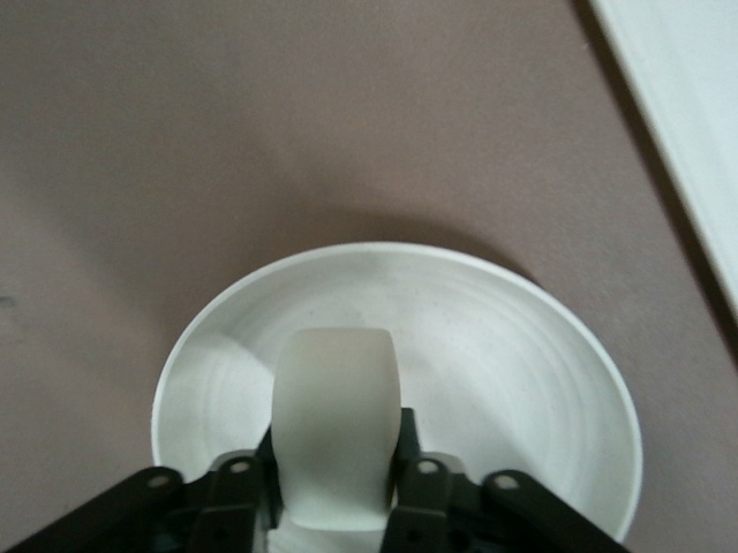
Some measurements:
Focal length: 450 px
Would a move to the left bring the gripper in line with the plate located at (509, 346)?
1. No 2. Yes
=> 1
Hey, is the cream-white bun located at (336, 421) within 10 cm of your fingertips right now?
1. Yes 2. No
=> 1
